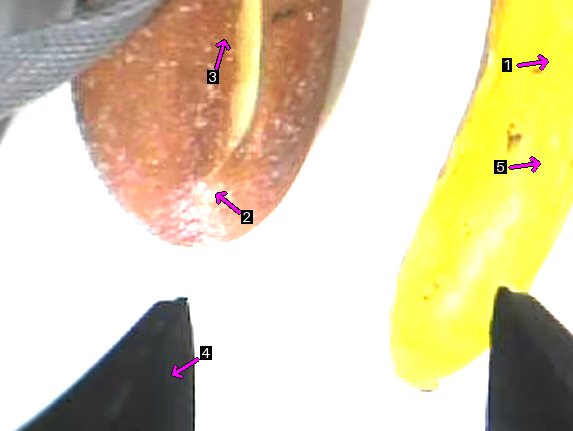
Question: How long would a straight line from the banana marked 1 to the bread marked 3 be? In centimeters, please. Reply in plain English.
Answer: Straight-line distance, the banana marked 1 to the bread marked 3: 8.4 cm.

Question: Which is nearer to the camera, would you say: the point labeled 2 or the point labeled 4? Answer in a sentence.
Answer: In the depth comparison of the point labeled 2 and the point labeled 4, the closer one is the point labeled 4.

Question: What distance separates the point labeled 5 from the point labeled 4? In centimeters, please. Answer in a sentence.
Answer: Going straight from the point labeled 5 to the point labeled 4 covers 14.0 cm.

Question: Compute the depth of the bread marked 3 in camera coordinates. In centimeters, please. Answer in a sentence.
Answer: The bread marked 3 is at a depth of 21.3 cm.

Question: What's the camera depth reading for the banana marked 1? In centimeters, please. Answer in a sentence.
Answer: The camera sees the banana marked 1 at a depth of 21.1 cm.

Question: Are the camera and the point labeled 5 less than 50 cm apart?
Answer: Yep

